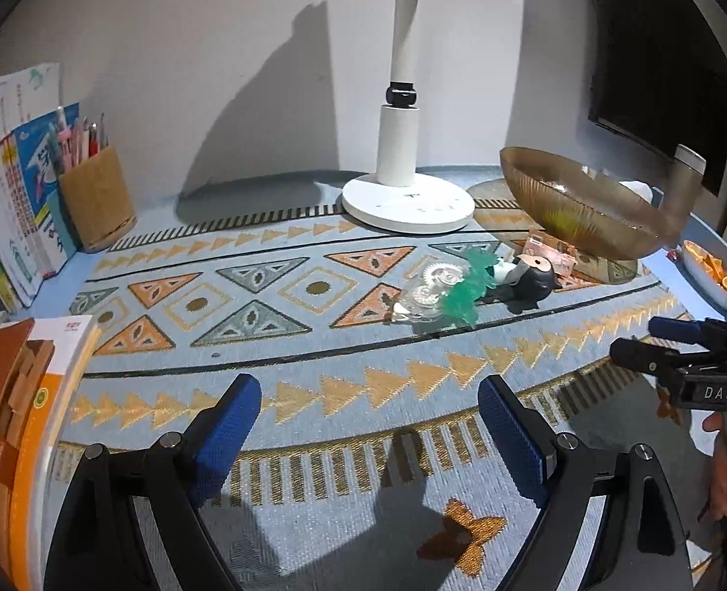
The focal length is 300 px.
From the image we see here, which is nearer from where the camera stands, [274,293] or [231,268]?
[274,293]

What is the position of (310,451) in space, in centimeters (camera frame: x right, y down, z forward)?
(-2.7, 7.8, 13.7)

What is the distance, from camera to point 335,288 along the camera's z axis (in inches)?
9.18

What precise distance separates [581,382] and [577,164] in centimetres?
39.6

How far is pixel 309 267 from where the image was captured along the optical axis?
0.254 meters

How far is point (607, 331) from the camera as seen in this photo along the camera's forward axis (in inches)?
7.80

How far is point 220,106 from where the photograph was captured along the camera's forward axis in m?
0.308

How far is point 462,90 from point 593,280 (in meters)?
0.315

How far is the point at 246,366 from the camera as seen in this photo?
17.4 cm

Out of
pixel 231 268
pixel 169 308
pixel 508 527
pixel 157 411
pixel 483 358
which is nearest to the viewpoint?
pixel 508 527

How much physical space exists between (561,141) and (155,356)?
65.3 centimetres

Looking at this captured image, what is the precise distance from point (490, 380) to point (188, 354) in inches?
7.13

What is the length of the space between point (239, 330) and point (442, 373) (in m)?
0.136

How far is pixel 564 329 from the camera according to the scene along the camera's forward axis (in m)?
0.201

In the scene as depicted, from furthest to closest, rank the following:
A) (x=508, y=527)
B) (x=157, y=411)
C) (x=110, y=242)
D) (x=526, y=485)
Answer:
1. (x=110, y=242)
2. (x=157, y=411)
3. (x=508, y=527)
4. (x=526, y=485)

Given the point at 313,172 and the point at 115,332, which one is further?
the point at 313,172

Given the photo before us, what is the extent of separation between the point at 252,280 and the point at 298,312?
5.7 centimetres

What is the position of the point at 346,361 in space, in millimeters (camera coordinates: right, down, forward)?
(-10, 40, 181)

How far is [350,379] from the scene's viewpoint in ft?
0.562

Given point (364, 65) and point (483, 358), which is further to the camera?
point (364, 65)

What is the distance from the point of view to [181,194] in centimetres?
36.8

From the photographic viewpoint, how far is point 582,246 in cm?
26.9

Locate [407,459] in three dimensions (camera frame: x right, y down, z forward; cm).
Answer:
(2.2, 8.1, 13.4)
